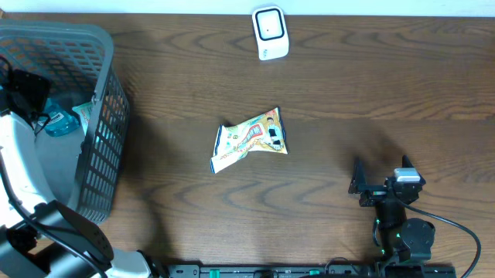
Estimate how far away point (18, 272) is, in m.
0.413
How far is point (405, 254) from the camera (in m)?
0.603
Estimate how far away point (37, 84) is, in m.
0.699
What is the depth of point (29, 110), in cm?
57.1
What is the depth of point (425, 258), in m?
0.582
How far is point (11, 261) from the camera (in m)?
0.405
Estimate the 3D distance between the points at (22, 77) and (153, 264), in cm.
45.1
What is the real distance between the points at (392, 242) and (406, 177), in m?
0.177
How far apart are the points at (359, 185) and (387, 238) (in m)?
0.110
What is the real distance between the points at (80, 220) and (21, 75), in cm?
39.9
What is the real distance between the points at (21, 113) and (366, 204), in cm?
64.7
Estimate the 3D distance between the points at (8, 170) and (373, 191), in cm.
60.9
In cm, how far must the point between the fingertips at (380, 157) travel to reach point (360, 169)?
6.7
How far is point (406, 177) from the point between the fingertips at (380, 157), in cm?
7.0
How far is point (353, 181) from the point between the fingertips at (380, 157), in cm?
7.9
